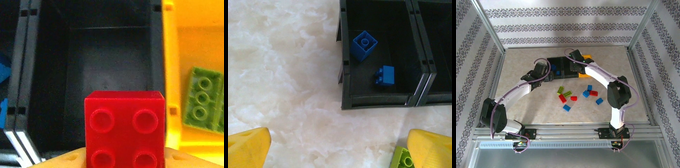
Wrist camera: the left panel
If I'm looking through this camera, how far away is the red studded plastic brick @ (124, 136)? I'd estimate 75 mm.
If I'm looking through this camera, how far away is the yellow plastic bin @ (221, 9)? I'd estimate 199 mm.
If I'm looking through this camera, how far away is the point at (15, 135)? I'd estimate 161 mm.
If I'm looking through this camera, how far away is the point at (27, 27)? I'd estimate 180 mm.
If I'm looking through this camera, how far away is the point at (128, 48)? I'd estimate 241 mm.
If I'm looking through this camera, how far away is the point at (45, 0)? I'd estimate 189 mm.
